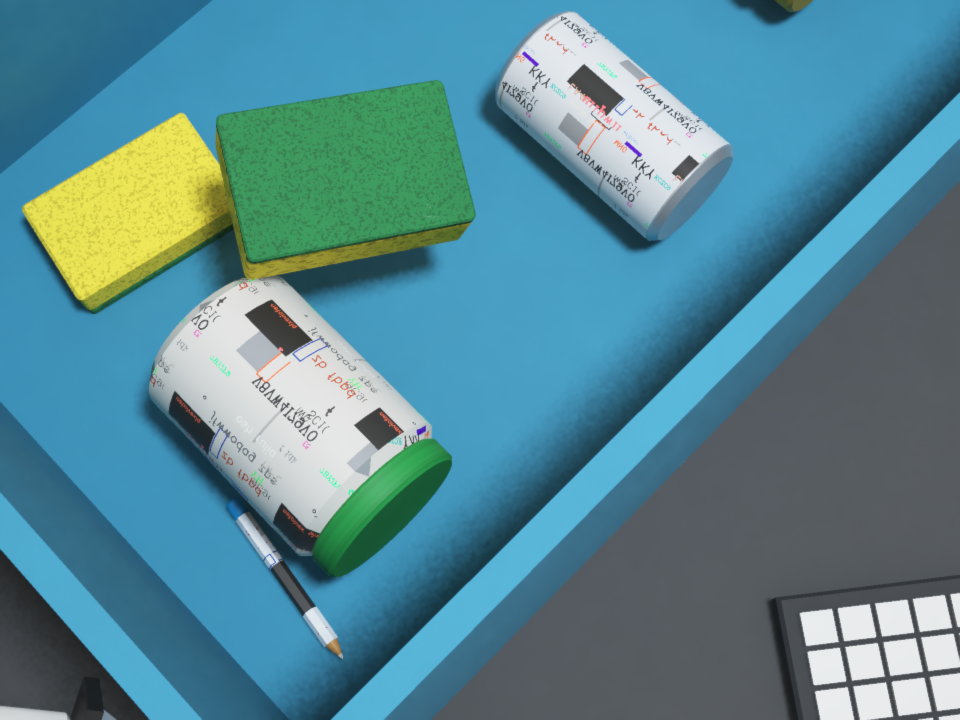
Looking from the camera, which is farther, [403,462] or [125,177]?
[125,177]

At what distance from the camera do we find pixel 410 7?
0.747m

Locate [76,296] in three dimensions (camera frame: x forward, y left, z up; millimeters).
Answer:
(669, 214, 34)

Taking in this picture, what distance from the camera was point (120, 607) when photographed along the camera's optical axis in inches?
18.20

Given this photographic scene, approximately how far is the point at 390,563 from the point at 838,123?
35.5cm

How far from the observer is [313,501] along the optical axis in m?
0.575

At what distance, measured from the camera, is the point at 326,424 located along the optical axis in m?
0.579

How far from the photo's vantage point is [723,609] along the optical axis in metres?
0.644

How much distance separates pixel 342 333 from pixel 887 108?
33.7 centimetres

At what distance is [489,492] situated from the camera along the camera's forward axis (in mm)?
660

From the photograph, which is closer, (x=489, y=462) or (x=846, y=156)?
(x=489, y=462)

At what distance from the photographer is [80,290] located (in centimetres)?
66.8

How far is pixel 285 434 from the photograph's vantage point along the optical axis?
0.579m

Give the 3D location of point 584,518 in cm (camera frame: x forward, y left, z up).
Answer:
(44.1, -3.7, -5.6)

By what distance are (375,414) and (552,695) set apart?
6.77 inches

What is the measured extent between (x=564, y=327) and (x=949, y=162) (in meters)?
0.226

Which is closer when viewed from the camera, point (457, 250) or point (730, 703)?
point (730, 703)

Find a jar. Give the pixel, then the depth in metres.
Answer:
(298,422), 0.580 metres
